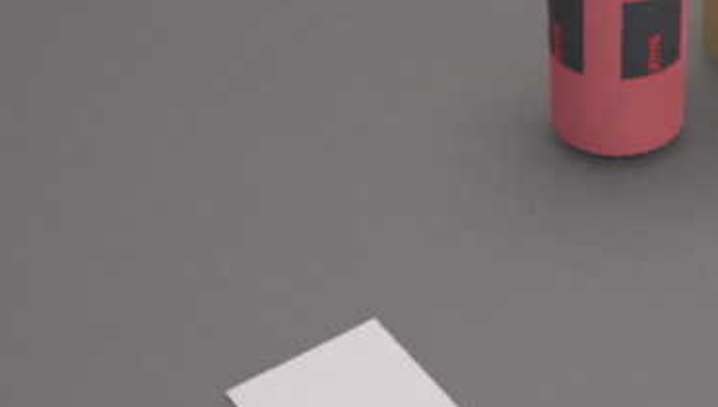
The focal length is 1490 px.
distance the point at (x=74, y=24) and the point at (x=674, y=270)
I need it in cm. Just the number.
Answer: 31.4
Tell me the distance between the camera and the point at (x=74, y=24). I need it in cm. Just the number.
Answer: 69.5
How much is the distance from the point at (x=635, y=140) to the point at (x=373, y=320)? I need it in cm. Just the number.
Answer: 13.0
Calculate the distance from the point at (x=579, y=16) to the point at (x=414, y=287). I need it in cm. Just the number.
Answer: 11.6
